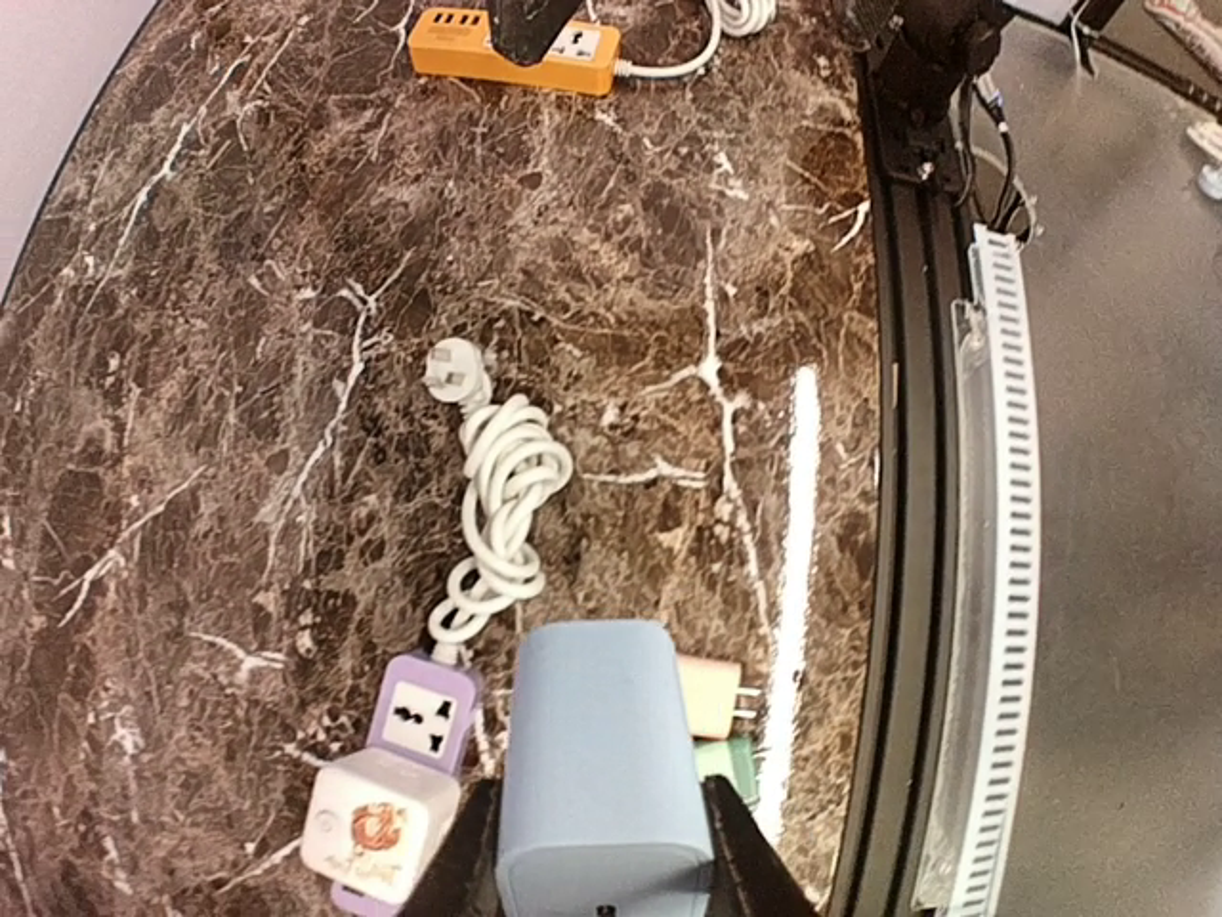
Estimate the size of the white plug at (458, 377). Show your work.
True size ~ 3.4 cm
Opposite edges: (458, 339), (458, 402)
Apparent size = 402 - 339 = 63 px
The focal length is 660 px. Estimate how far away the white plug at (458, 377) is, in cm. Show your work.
Depth = focal length * true size / apparent size = 660 * 3.4 / 63 = 35.6 cm
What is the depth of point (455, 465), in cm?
37.5
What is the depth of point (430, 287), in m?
0.40
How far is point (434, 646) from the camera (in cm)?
35.2
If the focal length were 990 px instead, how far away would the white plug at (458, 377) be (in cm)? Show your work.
Depth = focal length * true size / apparent size = 990 * 3.4 / 63 = 53.4 cm
